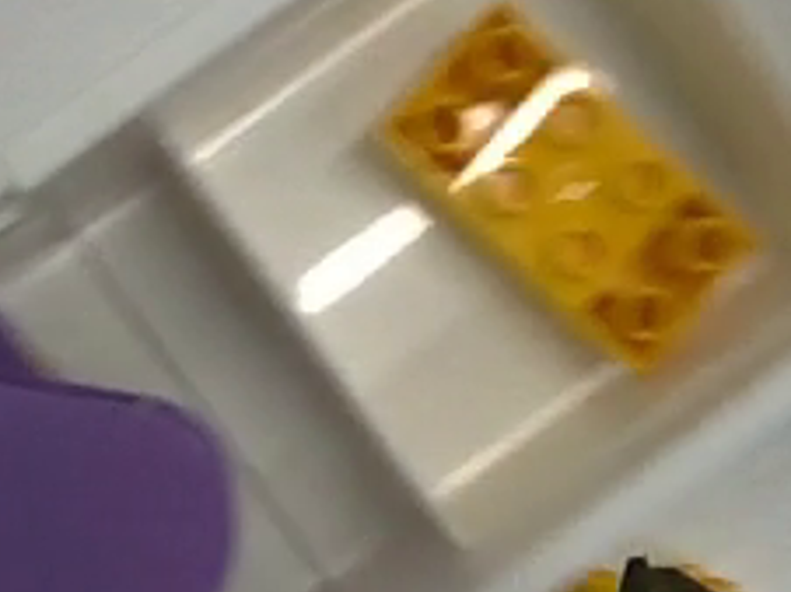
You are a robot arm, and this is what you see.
Question: Determine if the yellow brick at pixel [561, 225] sits right or left of the purple brick at pixel [22, 513] in the picture.
Answer: Right

Question: For reaching the purple brick at pixel [22, 513], does the yellow brick at pixel [561, 225] go up or down in the picture?
Answer: Down

Question: Is the yellow brick at pixel [561, 225] too wide to fit between the fingers when they open to 80 mm? Write 1 for yes and 0 for no.
Answer: 0

